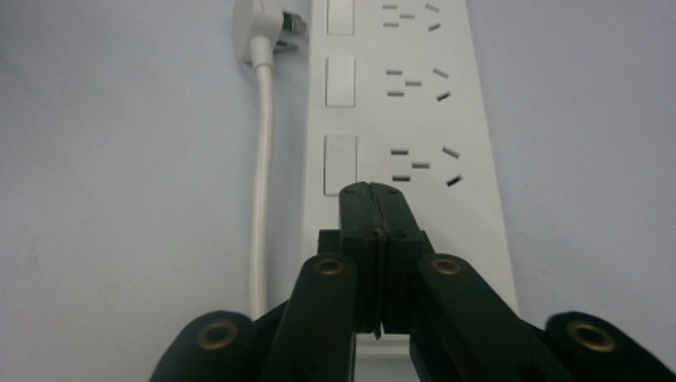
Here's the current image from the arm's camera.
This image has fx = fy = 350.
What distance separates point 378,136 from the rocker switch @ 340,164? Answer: 0.023 m
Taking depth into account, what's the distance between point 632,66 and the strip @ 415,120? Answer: 0.158 m
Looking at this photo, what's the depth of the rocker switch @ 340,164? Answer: 0.152 m
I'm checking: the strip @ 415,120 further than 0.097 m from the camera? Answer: yes
